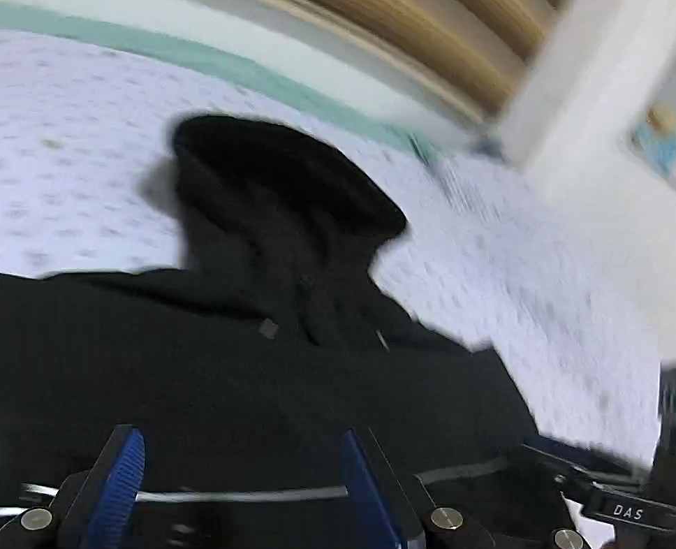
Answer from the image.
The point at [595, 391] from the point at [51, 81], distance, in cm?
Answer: Roughly 98.3 cm
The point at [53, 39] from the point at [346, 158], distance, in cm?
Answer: Roughly 51.5 cm
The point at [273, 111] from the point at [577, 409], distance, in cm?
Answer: Roughly 73.2 cm
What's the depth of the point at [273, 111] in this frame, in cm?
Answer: Roughly 74.0 cm
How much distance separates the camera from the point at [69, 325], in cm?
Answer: Roughly 22.4 cm
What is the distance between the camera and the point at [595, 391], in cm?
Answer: Roughly 66.0 cm
